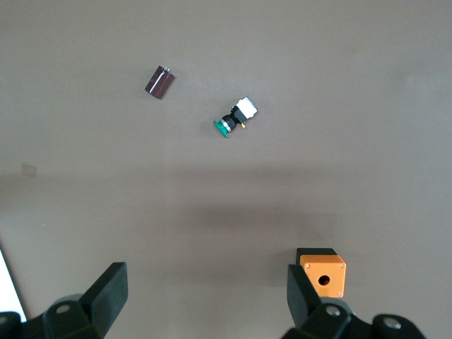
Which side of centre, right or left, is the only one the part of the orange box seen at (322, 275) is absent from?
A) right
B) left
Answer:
B
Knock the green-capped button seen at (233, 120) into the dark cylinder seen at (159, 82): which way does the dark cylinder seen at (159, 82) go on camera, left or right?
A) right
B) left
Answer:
B
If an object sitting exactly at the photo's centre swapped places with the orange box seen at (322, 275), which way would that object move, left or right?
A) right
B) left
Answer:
A
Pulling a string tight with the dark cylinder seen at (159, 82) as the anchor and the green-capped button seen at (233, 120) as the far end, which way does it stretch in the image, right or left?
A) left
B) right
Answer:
B
